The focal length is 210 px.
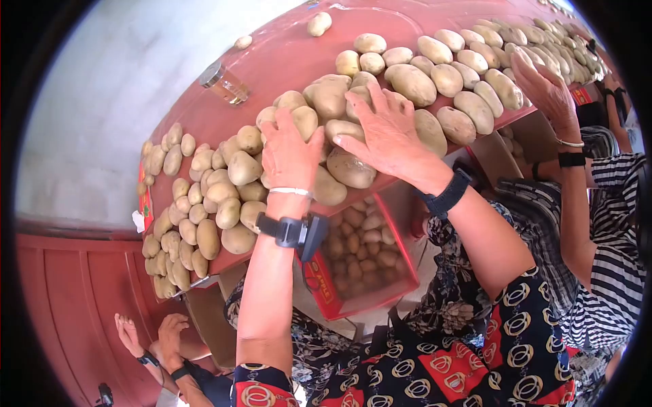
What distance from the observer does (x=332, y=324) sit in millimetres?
728

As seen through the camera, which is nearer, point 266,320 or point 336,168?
point 266,320

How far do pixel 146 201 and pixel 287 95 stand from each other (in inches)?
28.31

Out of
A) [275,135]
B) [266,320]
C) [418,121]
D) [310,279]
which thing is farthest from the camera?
[310,279]

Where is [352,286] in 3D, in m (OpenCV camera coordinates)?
(0.066, 0.230, 0.670)

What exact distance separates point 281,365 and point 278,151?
0.877 ft

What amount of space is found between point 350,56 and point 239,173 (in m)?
0.321

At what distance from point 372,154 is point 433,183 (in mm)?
82

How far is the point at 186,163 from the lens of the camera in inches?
19.83

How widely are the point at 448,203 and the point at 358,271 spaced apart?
50.8cm

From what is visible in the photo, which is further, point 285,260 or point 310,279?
point 310,279

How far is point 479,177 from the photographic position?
61.1 cm

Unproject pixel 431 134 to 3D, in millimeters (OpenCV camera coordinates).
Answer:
(156, -132, 285)

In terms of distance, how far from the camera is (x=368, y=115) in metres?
0.244

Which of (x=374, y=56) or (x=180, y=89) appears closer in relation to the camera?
(x=374, y=56)

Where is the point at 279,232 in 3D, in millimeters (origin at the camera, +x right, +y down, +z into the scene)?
(-61, 17, 235)

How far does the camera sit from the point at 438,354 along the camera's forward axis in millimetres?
226

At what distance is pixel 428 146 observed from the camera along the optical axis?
0.965 ft

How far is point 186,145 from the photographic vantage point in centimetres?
45.8

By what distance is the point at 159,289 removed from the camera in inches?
18.26

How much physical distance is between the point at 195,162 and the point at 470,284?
1.933 feet

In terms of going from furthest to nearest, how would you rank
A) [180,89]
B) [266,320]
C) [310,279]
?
[180,89]
[310,279]
[266,320]

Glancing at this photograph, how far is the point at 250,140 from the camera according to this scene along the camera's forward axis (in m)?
0.348
